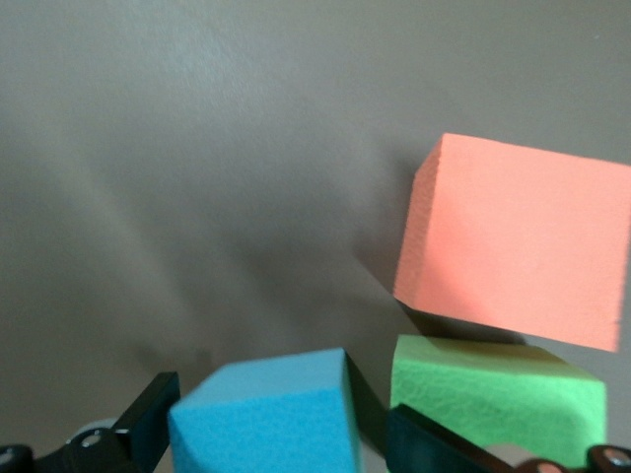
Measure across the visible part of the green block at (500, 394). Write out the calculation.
Real span: about 6.7 cm
Edge pixels: (393, 370), (605, 419)
Span in the image = sqrt((605 - 393)^2 + (419 - 370)^2) = 218 px
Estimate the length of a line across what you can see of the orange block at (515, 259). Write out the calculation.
Real span: about 5.7 cm
Edge pixels: (503, 327), (536, 150)
Span in the image = sqrt((536 - 503)^2 + (327 - 150)^2) = 180 px
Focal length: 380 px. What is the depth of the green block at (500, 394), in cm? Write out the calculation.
Depth = focal length * real span / span in the image = 380 * 6.7 / 218 = 11.7 cm
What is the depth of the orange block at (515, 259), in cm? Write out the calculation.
Depth = focal length * real span / span in the image = 380 * 5.7 / 180 = 12.0 cm
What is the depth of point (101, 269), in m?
0.195
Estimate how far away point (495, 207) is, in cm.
11.9
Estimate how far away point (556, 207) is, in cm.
11.8
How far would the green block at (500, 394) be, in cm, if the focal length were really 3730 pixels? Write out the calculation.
Depth = focal length * real span / span in the image = 3730 * 6.7 / 218 = 114.6 cm
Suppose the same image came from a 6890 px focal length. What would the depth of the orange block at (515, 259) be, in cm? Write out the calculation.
Depth = focal length * real span / span in the image = 6890 * 5.7 / 180 = 218.2 cm
